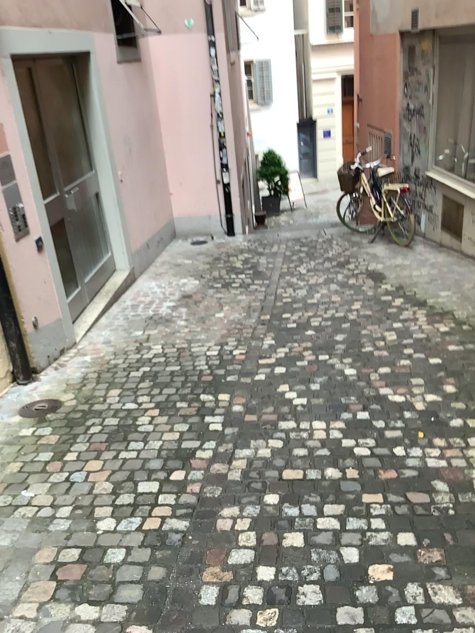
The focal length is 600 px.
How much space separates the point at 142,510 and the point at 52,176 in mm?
3124

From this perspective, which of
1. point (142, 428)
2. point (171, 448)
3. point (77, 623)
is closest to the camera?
point (77, 623)

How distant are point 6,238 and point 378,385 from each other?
2.58 meters

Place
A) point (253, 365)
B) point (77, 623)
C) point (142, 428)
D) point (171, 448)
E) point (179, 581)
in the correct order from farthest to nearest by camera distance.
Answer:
point (253, 365)
point (142, 428)
point (171, 448)
point (179, 581)
point (77, 623)

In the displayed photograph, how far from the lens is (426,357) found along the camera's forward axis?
408cm

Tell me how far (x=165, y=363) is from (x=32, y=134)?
6.44 ft

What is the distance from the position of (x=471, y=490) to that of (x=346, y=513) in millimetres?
578

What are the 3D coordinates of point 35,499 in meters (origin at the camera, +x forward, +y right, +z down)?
(2.75, -0.92, 0.83)

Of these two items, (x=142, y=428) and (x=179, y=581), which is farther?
(x=142, y=428)

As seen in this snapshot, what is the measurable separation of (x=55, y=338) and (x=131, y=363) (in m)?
0.65

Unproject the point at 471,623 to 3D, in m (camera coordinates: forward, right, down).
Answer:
(1.89, 0.74, 0.97)

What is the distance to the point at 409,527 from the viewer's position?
7.85ft

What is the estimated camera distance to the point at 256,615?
200 centimetres

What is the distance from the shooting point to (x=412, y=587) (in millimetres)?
2061

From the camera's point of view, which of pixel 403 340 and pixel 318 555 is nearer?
pixel 318 555

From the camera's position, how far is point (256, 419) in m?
3.44

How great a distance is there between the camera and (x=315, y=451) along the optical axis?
10.0ft

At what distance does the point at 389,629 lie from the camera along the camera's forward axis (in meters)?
1.89

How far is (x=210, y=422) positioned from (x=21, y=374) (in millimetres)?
1502

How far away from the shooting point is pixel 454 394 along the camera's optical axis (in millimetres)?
3524

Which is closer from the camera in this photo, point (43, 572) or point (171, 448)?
point (43, 572)

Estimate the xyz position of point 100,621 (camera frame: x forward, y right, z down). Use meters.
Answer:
(2.01, -0.46, 1.02)

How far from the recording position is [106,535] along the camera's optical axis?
8.04 feet
